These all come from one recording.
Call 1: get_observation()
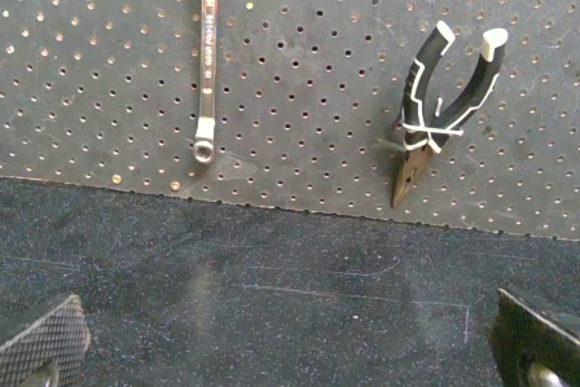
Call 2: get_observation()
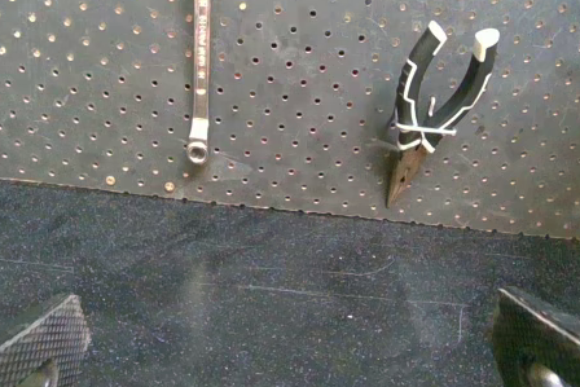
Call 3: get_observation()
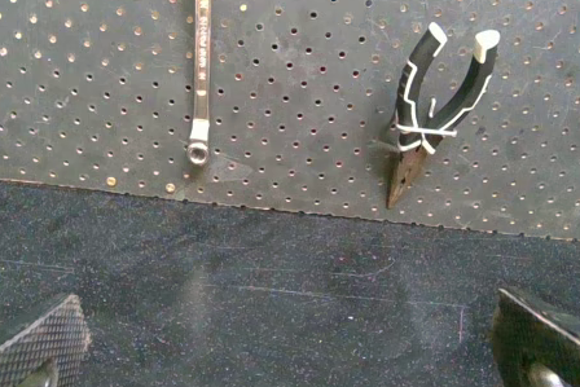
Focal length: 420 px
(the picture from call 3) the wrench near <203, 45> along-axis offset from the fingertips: 24.3 cm
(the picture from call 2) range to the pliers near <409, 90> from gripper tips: 24.3 cm
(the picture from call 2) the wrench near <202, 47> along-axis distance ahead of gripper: 24.2 cm
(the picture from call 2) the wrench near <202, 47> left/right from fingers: Left: 7.1 cm
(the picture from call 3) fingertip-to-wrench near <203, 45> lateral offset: Left: 7.0 cm
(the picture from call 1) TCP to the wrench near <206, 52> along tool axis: 24.4 cm
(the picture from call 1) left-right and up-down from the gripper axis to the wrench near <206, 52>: Left: 6.9 cm, up: 0.8 cm
